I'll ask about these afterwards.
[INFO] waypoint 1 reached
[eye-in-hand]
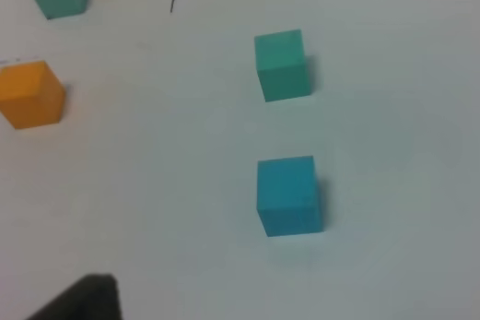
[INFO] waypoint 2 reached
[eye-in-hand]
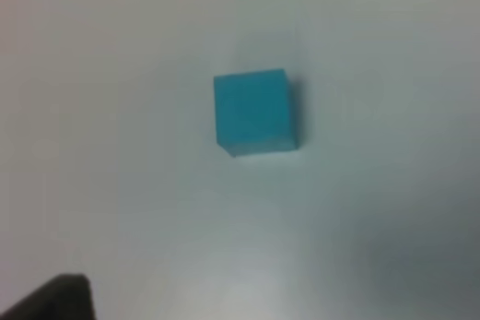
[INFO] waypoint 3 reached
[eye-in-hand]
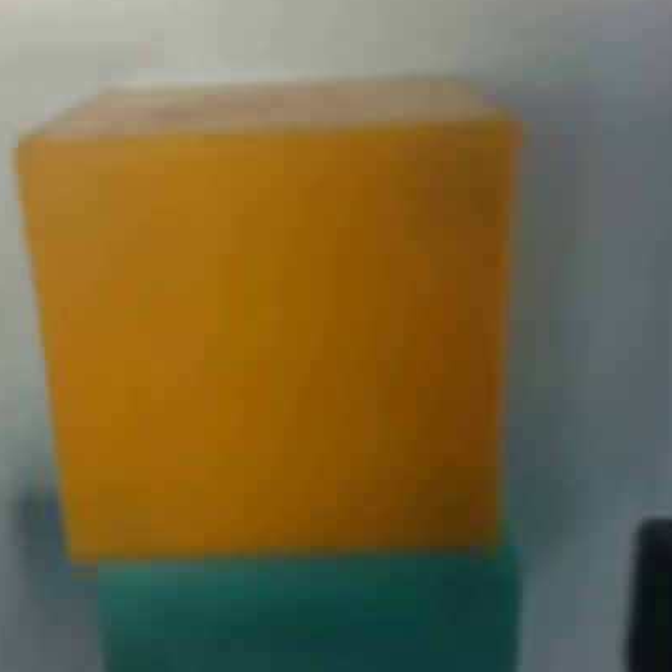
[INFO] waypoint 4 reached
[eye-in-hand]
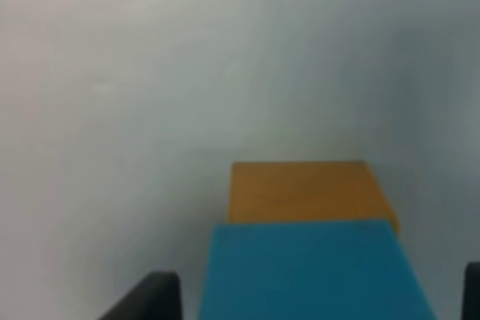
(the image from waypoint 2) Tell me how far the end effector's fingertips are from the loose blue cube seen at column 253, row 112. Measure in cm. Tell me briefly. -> The fingertips are 18.7cm from the loose blue cube seen at column 253, row 112.
